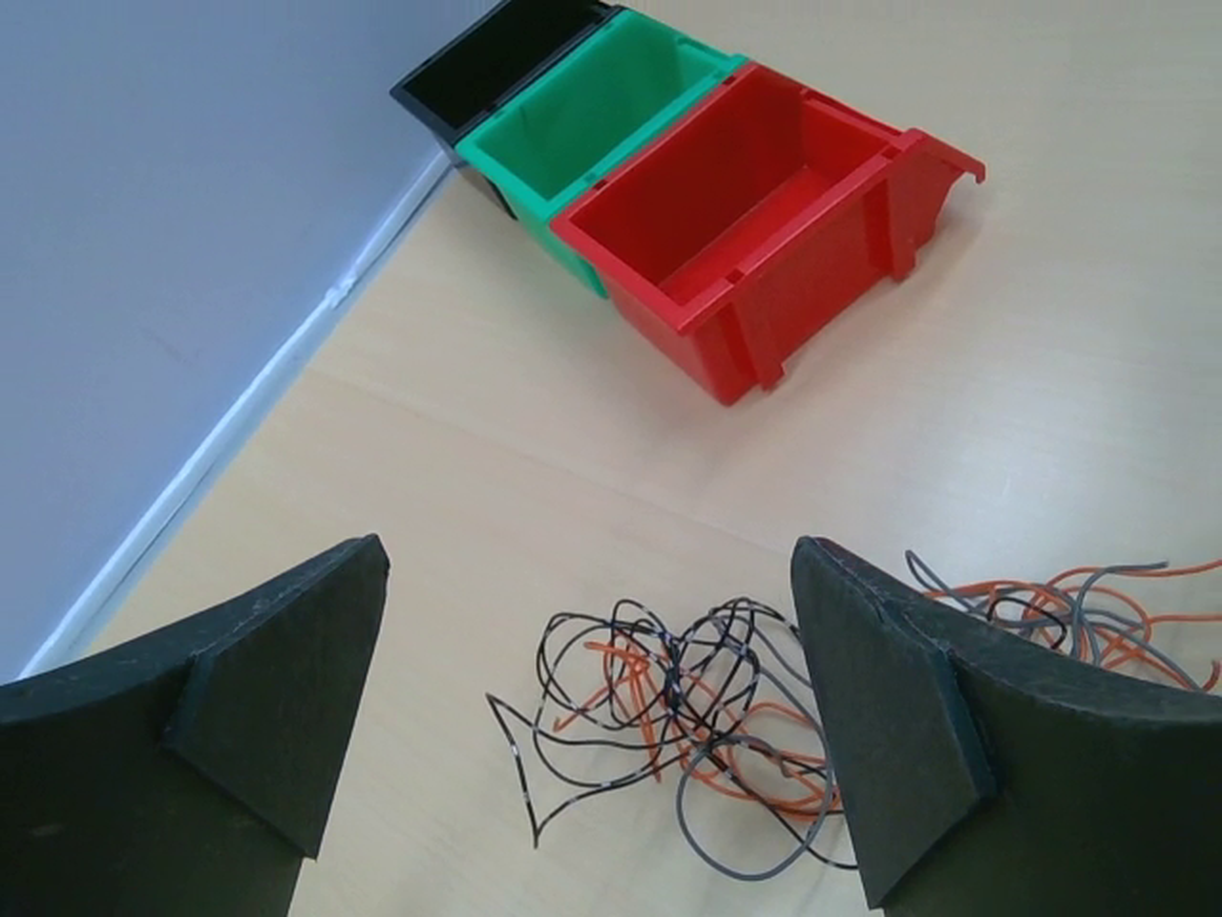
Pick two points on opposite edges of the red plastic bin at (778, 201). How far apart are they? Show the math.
Physical span ≈ 13.1 cm
Opposite edges: (694, 111), (853, 299)
Apparent span = sqrt((853 - 694)^2 + (299 - 111)^2) = 246 px
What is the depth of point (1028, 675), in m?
0.078
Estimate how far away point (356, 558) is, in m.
0.133
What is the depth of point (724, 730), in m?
0.308
